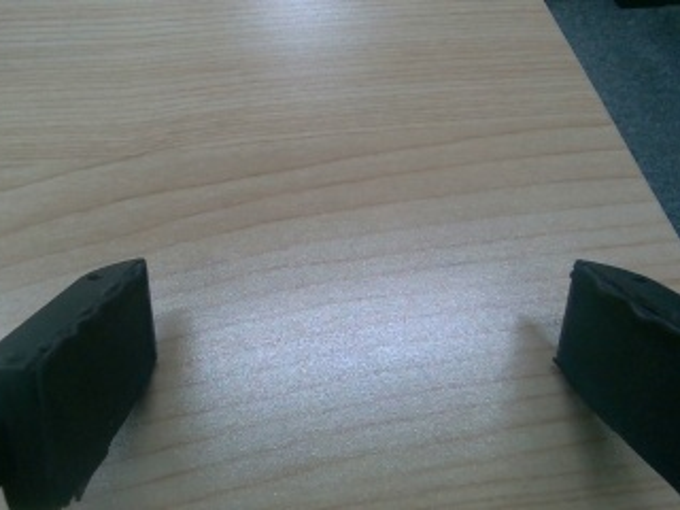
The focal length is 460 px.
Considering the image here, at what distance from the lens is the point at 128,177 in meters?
0.130

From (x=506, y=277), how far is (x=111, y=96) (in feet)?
0.433

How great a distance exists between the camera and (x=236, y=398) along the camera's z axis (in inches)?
4.08

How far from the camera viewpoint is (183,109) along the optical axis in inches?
5.65

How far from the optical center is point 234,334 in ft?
0.361

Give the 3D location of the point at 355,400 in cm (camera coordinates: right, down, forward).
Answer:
(0.3, 3.3, 10.5)

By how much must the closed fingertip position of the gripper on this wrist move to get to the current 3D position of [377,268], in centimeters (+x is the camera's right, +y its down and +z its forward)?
(0.7, -0.5, 0.8)

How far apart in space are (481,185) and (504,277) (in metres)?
0.029

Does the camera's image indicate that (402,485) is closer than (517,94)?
Yes

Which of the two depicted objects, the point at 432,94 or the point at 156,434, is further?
the point at 432,94

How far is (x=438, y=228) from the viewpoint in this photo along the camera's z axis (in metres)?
0.128

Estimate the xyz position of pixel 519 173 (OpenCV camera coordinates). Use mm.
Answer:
(52, -24, 138)

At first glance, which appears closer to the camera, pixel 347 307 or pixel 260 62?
pixel 347 307

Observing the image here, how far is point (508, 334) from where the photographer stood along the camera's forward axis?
0.115 metres

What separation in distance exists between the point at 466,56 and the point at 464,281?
87 millimetres

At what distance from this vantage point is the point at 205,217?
125 mm

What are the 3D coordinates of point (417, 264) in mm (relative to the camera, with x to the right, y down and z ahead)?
(20, 2, 122)

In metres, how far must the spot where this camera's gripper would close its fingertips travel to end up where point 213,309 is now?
0.035

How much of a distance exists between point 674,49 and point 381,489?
1.353 meters

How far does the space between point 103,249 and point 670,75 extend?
4.214ft

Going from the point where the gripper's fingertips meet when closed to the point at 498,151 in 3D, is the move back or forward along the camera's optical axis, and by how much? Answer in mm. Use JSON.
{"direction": "forward", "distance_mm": 29}

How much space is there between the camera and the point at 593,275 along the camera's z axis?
3.18 inches

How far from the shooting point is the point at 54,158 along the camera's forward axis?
0.132m

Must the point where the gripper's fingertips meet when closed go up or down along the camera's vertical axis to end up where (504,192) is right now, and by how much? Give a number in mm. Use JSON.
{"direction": "up", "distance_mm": 26}

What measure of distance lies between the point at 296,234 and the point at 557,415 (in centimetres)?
7.6
